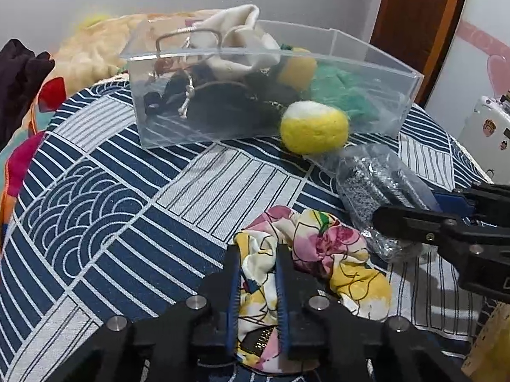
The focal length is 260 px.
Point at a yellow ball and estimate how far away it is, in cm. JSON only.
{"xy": [311, 128], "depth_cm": 16.6}
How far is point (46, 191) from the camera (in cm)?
13.8
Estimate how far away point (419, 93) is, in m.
1.13
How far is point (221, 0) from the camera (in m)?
1.28
